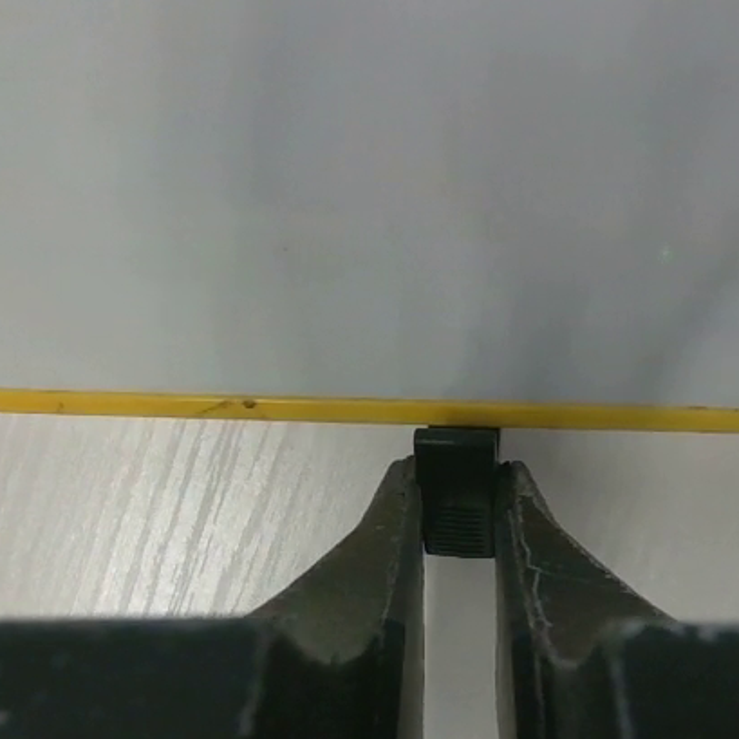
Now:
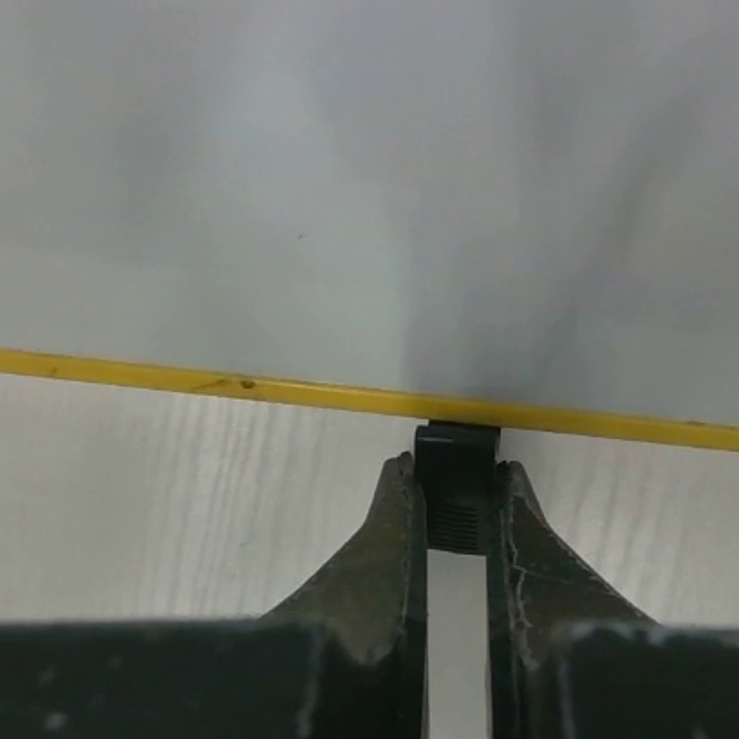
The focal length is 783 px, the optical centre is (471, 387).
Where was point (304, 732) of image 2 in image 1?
on the gripper
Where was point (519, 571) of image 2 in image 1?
on the gripper
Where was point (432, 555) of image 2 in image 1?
on the gripper
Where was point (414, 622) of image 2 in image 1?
on the gripper
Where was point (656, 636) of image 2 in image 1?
on the gripper
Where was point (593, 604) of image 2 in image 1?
on the gripper
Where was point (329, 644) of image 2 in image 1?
on the gripper
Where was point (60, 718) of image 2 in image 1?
on the gripper
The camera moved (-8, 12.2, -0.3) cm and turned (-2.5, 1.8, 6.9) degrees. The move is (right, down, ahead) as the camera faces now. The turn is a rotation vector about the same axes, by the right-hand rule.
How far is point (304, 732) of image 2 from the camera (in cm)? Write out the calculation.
In image 1: it moves with the camera, so can't triangulate
Depth ≈ 3.4 cm
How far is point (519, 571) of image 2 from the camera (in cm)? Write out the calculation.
In image 1: it moves with the camera, so can't triangulate
Depth ≈ 9.0 cm
